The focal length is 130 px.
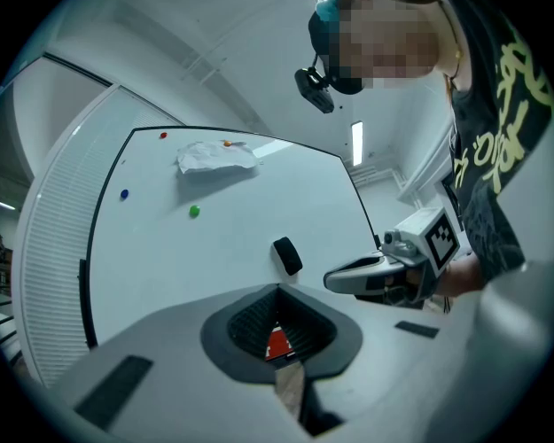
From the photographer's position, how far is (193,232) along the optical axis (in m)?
0.334

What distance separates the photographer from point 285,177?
1.759 ft

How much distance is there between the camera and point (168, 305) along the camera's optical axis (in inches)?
9.66

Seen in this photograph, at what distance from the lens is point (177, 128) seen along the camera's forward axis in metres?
0.422

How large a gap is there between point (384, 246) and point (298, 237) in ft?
0.973

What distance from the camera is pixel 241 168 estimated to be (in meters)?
0.470

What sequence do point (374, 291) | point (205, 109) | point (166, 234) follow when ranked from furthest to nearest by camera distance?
point (205, 109), point (166, 234), point (374, 291)

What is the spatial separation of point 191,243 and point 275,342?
37.1cm

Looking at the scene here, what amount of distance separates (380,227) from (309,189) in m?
2.914

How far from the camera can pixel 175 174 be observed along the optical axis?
1.189 feet

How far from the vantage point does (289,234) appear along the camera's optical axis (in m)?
0.447

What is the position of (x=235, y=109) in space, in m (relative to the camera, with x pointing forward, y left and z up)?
(1.576, 0.608, 1.654)

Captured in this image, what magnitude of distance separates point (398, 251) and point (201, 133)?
0.708m

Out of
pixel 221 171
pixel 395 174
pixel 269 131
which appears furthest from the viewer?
pixel 395 174

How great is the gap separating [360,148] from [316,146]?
34.13 inches

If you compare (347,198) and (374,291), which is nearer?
(374,291)

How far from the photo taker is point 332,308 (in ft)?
0.226

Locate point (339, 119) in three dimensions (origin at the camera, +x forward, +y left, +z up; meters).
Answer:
(1.817, -1.072, 1.728)

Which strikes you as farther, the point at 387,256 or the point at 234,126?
the point at 234,126

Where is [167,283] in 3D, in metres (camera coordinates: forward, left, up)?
(0.262, 0.275, -0.159)

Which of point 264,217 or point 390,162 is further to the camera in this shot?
point 390,162

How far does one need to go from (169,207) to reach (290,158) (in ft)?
1.743

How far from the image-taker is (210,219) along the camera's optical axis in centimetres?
36.6
